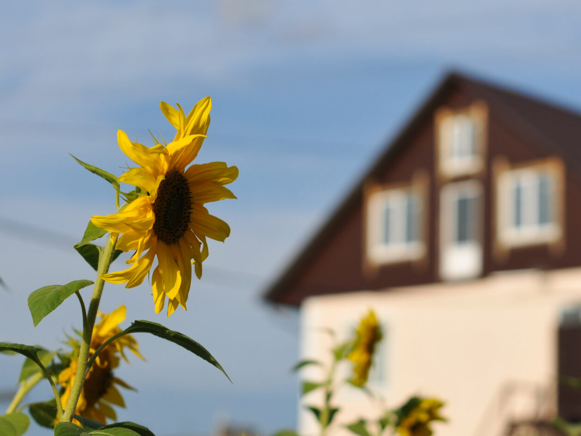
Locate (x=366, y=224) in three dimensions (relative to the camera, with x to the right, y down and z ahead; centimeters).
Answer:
(153, 14, 1999)

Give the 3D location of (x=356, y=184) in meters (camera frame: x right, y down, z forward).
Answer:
(1.34, -0.68, 20.15)

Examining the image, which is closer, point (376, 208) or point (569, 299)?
point (569, 299)

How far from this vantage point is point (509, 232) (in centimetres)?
1753

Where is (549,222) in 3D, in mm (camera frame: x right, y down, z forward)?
(4486, 84, 17023)

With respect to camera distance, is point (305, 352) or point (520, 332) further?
point (305, 352)

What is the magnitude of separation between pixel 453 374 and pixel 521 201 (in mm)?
3362

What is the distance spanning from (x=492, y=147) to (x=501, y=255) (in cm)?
206

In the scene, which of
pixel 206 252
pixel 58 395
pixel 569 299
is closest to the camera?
pixel 58 395

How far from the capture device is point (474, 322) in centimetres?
1787

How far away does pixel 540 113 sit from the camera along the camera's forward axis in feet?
65.2

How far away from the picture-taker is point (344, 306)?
20176mm

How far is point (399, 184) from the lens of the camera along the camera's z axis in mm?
19571

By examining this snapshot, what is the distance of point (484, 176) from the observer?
18.2 meters

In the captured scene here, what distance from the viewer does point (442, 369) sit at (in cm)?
1806

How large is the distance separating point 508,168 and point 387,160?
293cm

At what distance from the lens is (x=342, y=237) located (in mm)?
20473

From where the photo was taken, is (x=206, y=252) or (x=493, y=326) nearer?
(x=206, y=252)

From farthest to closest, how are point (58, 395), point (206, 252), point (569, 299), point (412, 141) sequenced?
1. point (412, 141)
2. point (569, 299)
3. point (206, 252)
4. point (58, 395)

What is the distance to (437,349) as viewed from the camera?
18.3 meters

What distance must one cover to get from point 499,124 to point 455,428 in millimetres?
5601

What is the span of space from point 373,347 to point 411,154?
16474 mm

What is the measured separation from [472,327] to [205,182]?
17.0 metres
